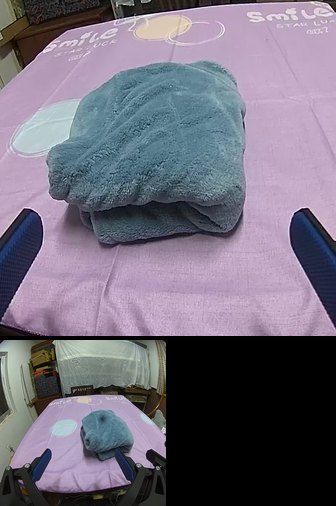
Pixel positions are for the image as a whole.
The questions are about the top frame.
The physical width of the blue-grey fleece garment at pixel (154, 146) comes out to 0.188 m.
